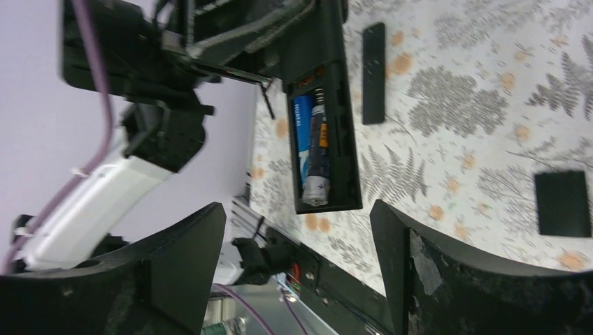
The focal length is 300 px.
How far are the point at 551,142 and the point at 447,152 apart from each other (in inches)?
4.11

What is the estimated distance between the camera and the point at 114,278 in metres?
0.06

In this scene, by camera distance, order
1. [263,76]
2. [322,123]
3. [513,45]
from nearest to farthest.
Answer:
[322,123], [263,76], [513,45]

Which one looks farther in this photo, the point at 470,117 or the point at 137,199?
the point at 470,117

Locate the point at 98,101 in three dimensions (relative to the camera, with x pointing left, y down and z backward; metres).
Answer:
(0.438, -0.151, -0.652)

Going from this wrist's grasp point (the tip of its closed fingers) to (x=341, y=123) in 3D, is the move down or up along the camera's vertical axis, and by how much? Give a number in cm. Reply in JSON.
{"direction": "up", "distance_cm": 3.7}

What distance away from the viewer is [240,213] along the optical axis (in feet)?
2.84

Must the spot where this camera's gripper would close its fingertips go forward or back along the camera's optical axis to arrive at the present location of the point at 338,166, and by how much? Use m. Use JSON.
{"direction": "back", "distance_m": 0.028}

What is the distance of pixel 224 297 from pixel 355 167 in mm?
863

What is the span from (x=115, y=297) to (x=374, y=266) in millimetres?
464

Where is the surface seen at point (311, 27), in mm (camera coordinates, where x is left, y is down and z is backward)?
(-5, -63, -133)

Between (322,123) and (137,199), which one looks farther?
(137,199)

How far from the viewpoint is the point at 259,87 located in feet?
2.50

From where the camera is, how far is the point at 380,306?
0.47 m

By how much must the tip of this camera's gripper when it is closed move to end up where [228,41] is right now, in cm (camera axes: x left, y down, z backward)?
(3.6, -8.6, -0.9)

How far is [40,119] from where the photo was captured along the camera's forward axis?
1.978 feet

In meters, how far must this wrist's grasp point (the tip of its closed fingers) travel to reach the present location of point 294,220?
0.51

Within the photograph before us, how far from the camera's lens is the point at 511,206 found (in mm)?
325

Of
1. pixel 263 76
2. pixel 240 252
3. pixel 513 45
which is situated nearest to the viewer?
pixel 263 76

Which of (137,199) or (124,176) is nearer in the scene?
(124,176)

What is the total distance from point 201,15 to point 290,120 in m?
0.09

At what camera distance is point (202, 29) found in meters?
0.17

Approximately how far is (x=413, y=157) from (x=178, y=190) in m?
0.62

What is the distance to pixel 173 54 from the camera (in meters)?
0.23

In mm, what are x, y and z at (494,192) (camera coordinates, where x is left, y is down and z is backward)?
(-220, 24, -339)

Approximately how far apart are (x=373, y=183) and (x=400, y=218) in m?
0.37

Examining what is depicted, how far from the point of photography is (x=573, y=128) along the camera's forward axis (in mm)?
283
